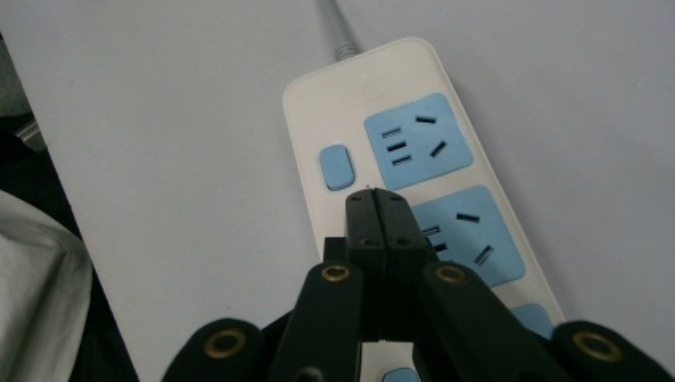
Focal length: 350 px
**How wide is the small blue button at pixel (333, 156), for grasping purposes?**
1.1 centimetres.

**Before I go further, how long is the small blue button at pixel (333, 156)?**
1.9 centimetres.

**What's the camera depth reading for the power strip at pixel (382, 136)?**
13.8 centimetres.

